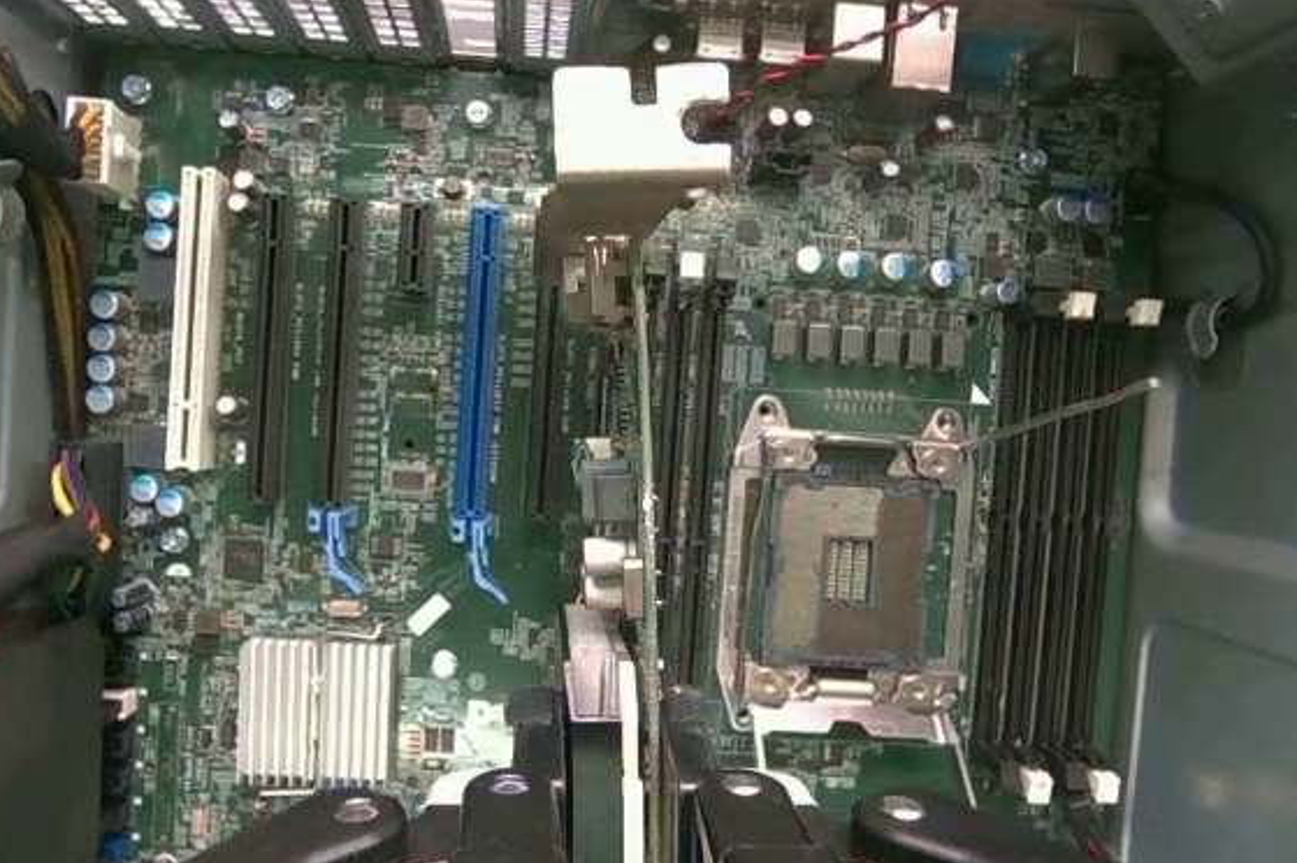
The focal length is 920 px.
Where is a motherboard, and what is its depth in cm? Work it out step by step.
Position in the image: (379, 423)
Edges: (126, 455), (1133, 458)
Size in pixels = sqrt((1133 - 126)^2 + (458 - 455)^2) = 1007 px
Real size: about 30.6 cm
Distance = focal length * real size / size in pixels = 920 * 30.6 / 1007 = 28.0 cm
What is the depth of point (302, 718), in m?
0.266
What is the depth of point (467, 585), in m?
0.274
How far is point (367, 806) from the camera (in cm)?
10.0
